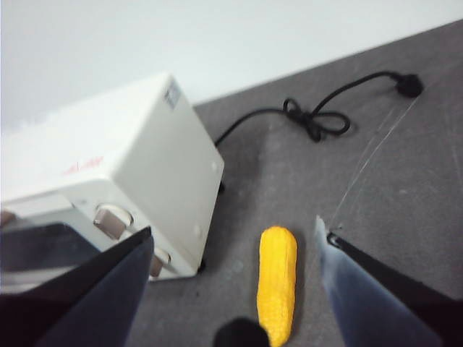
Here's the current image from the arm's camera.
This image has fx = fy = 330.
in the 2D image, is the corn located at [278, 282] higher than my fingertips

No

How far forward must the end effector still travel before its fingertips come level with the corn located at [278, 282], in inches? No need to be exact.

6 in

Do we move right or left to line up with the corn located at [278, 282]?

Right

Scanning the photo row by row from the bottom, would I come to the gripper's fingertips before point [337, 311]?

No

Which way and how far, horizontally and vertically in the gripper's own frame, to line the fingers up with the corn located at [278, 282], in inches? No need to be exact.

Right 2 in; down 6 in

